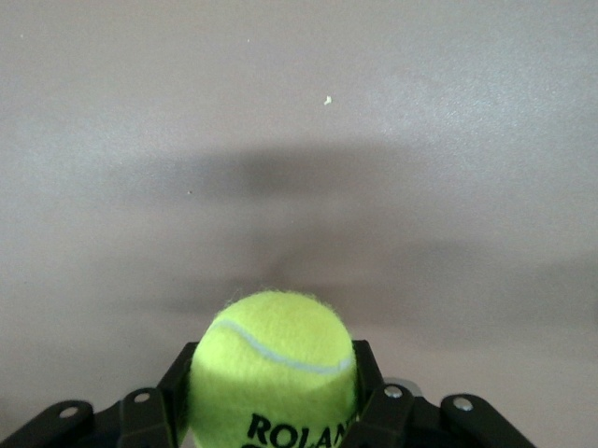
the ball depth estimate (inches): 4.5
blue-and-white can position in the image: Blue-and-white can not visible.
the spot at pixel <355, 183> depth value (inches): 8.5
